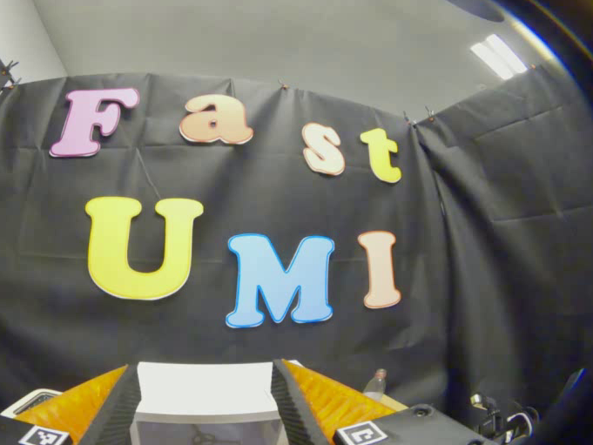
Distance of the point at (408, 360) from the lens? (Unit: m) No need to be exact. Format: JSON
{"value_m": 0.93}

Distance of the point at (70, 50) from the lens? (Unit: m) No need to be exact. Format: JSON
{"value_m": 1.36}

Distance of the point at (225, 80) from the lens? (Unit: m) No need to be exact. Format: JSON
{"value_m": 1.05}

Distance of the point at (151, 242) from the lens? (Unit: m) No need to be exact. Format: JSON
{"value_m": 0.71}

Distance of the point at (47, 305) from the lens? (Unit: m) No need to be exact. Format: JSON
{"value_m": 0.49}

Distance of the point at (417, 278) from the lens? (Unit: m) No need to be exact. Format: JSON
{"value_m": 1.07}

